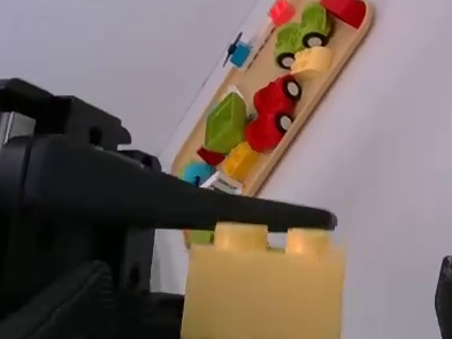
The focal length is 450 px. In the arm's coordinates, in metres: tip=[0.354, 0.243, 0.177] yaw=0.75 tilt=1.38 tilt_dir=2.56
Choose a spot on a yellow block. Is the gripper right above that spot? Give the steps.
Yellow block: pixel (262, 303)
Going straight down, the gripper lands at: (273, 284)
Gap right in the picture ≈ -0.001 m
Gap up in the picture ≈ -0.004 m
Picture right, in the arm's axes = (cos(yaw), sin(yaw)) = (cos(0.75), sin(0.75)) = (0.732, 0.682)
Picture up, in the arm's axes = (-sin(yaw), cos(yaw)) = (-0.682, 0.732)
Move = gap right × picture right + gap up × picture up = -0.001 × (0.732, 0.682) + (-0.004) × (-0.682, 0.732) = (0.002, -0.004) m
New position = tip + move = (0.354, 0.243) + (0.002, -0.004) = (0.356, 0.239) m
Distance to move = √(0.002² + (-0.004)²) = 0.004 m
Lined up (within 0.02 m)? 0.004 < 0.02, so yes
